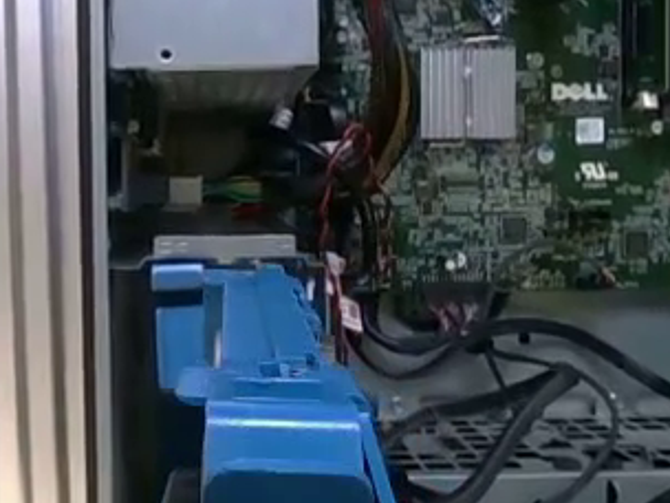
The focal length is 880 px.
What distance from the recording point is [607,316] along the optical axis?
45.0cm

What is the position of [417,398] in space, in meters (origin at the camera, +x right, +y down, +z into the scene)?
(0.038, 0.070, 0.426)

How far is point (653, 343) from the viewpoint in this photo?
45.5 cm

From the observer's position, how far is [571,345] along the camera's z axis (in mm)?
447

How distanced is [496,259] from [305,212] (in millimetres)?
111

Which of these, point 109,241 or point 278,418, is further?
point 109,241

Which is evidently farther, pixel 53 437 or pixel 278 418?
pixel 53 437

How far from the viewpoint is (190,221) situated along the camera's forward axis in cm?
31.4

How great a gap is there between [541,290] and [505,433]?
21.0 cm

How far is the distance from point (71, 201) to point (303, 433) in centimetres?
32.4

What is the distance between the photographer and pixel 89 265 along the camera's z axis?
252mm

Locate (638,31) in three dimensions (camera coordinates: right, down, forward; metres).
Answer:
(0.135, -0.100, 0.420)

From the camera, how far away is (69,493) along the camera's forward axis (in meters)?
0.415

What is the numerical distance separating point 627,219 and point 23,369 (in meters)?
0.298

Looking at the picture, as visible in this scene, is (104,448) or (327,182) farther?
(327,182)

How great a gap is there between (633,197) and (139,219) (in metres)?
0.253

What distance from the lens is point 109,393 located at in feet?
0.829

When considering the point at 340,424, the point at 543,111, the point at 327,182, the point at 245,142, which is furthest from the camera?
the point at 543,111

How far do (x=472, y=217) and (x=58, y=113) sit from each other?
0.203m

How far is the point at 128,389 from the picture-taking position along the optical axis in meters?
0.280

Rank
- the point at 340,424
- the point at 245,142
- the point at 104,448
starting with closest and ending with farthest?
the point at 340,424, the point at 104,448, the point at 245,142

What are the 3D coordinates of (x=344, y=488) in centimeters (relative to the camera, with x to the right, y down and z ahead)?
(0.1, 3.0, 11.2)

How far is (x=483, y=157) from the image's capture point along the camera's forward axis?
42.2 centimetres
